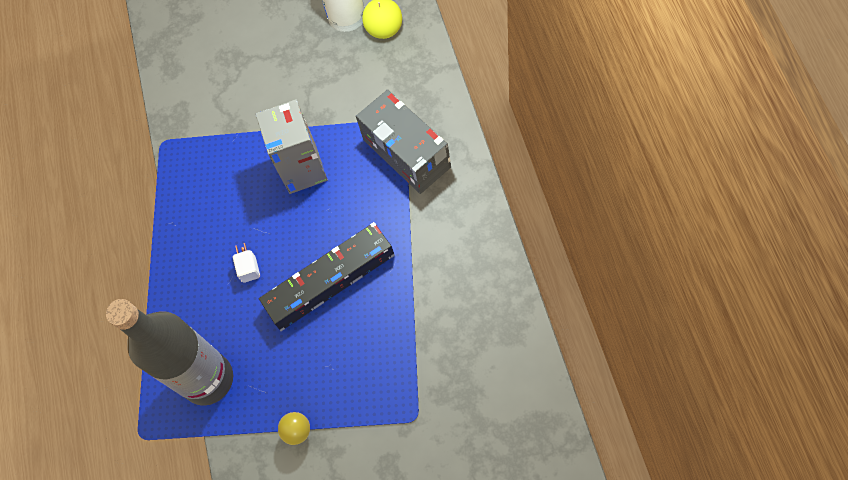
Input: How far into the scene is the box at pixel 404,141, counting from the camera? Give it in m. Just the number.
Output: 1.29
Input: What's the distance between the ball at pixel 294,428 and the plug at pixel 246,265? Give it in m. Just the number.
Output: 0.25
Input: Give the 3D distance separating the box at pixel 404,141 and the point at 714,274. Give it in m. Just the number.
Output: 0.46
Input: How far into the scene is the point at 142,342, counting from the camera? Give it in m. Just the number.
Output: 1.04
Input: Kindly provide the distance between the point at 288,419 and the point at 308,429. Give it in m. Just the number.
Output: 0.03
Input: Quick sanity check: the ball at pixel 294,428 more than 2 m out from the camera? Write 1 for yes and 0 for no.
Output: 0
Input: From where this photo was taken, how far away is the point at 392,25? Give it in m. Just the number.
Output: 1.41
